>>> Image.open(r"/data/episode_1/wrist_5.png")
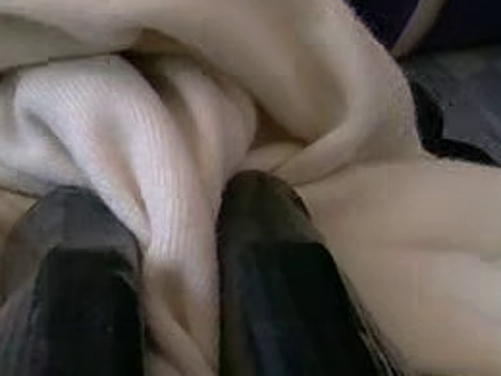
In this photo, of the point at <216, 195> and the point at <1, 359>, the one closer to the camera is the point at <1, 359>.
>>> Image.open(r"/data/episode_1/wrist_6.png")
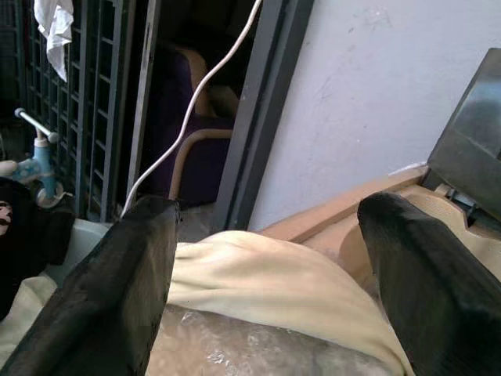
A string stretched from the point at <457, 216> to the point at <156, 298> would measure 14 in.
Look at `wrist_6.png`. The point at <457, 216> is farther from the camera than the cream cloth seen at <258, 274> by 7 in.
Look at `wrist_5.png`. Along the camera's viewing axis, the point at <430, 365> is 4 in out.
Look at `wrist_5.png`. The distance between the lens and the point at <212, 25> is 4 in.
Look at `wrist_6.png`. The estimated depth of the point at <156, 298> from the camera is 3 in.
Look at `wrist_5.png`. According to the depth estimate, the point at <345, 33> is 4 in from the camera.
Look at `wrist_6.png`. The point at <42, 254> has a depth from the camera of 17 in.
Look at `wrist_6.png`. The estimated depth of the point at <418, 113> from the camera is 19 in.
